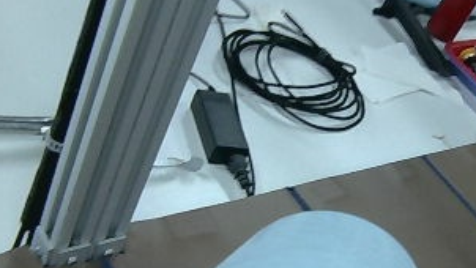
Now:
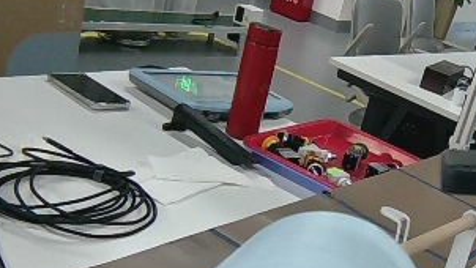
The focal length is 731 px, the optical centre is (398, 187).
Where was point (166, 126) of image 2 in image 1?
[376, 11]
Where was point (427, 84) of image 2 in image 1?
out of view
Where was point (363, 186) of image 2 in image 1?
out of view
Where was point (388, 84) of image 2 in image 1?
out of view
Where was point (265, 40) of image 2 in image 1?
out of view
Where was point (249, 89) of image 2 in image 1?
out of view
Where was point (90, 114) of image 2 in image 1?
out of view
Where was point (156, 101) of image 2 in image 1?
out of view
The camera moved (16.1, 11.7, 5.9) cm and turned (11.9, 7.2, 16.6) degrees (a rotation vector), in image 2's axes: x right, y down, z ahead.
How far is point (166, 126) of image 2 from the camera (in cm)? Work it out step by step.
Same point in image 1: (376, 11)
Lens distortion: small
Corrected for the turn = (376, 11) rotated by (-11.9, -7.2, -16.6) degrees = (259, 189)
Shift in x = 259 - 166 = 93 px
Pixels from centre = 259 - 398 = -139 px
Depth = (focal length · move right - pixels from centre · move ahead) / shift = (731 · 16.1 - (-139) · 5.9) / 93 = (11769.1 - (-820.1)) / 93 = 12589.2 / 93 = 135.4 cm
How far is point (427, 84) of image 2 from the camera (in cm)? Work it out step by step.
Same point in image 1: out of view, so can't triangulate
Depth ≈ 224.3 cm
